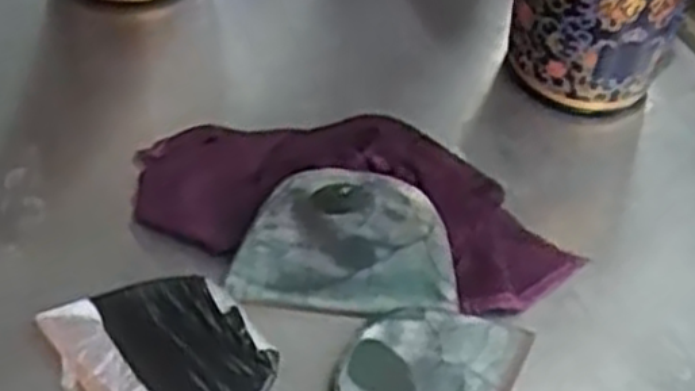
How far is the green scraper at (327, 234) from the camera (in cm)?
39.0
